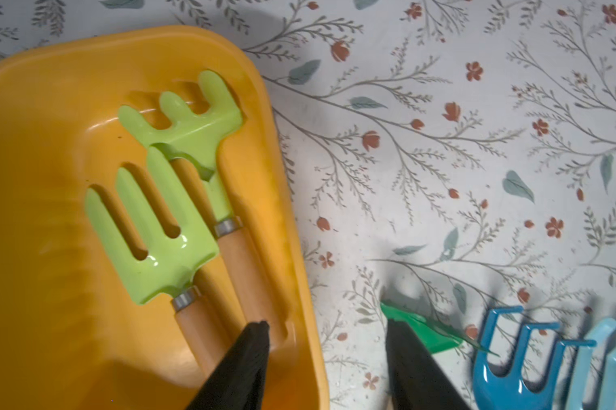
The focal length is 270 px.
Which edge of the light green fork at (145, 229), right or left as the camera sees it, should a person grab to hold it at the end nearest the gripper? Return JSON.
Answer: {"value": "right"}
Which side of the frame, left or right, is free of the light green hand rake at (191, 119)? Return JSON.
Answer: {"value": "right"}
